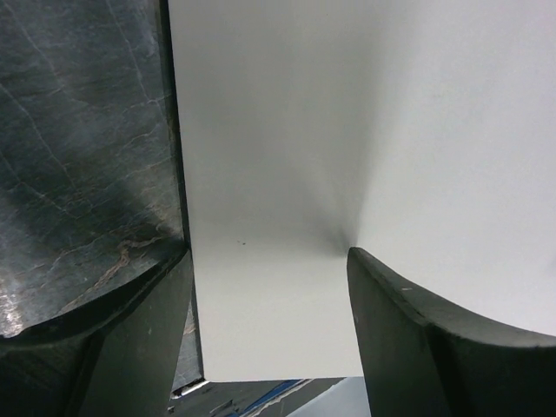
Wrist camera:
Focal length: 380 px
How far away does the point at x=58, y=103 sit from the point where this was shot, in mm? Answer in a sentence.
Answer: In this image, the depth of the point at x=58, y=103 is roughly 95 millimetres.
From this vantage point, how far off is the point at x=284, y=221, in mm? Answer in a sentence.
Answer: From where the picture was taken, the point at x=284, y=221 is about 155 millimetres away.
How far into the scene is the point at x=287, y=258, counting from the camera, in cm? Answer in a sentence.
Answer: In camera coordinates, the point at x=287, y=258 has a depth of 16.8 centimetres.
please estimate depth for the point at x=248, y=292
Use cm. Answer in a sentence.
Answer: The point at x=248, y=292 has a depth from the camera of 17.7 centimetres.
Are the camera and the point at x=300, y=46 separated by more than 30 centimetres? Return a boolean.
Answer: false
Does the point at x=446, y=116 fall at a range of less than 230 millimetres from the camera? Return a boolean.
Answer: true
